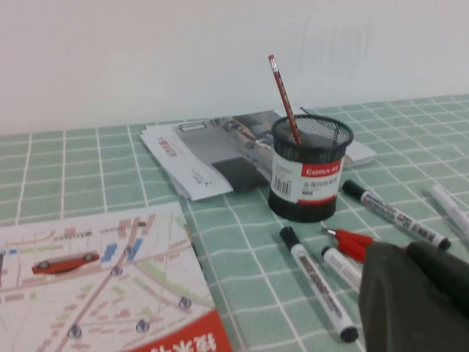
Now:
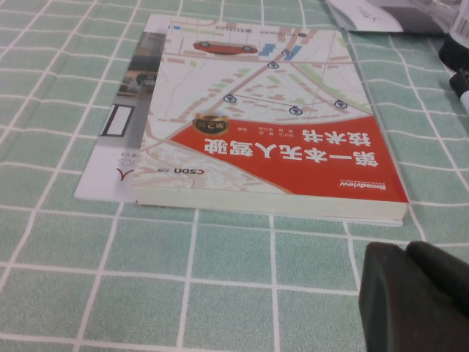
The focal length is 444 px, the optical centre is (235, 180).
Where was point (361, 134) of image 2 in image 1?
[207, 336]
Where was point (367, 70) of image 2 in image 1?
[208, 242]
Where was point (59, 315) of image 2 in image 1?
out of view
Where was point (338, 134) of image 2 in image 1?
[185, 344]
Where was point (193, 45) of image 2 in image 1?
[32, 269]
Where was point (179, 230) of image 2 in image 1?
out of view
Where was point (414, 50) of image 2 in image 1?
[246, 205]
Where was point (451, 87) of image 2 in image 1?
[282, 239]
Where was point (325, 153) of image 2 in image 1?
out of view
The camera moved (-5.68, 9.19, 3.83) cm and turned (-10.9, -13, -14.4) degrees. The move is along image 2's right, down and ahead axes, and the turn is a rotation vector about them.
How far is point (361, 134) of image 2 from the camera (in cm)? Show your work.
Match in image 1: (207, 336)
Lens distortion: small
Without the rotation = (207, 336) rotated by (10.9, 13, 14.4) degrees = (280, 248)
Disparity in y = 248 − 134 = 114 px
Pixels from centre = 248 − 180 = 68 px
Depth = (focal length × move down − pixels from centre × move ahead) / disparity = (444 × 9.19 − 68 × 3.83) / 114 = (4080.36 − 260.44) / 114 = 3819.92 / 114 = 33.5 cm
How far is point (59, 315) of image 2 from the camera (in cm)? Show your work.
Match in image 1: out of view, so can't triangulate
Depth by eye ≈ 23.3 cm
